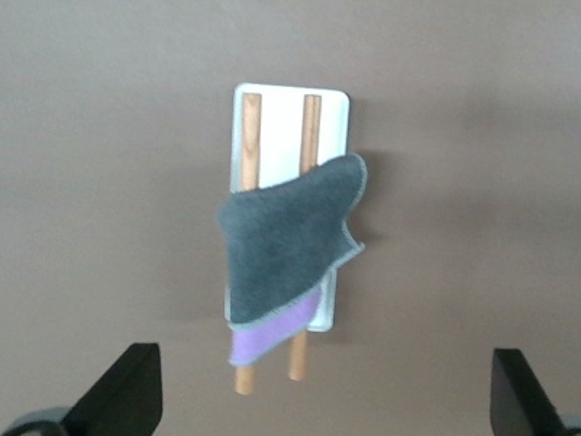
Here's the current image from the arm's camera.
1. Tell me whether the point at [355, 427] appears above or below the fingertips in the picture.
below
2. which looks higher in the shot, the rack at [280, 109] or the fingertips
the rack at [280, 109]
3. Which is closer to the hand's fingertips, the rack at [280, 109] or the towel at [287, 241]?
towel
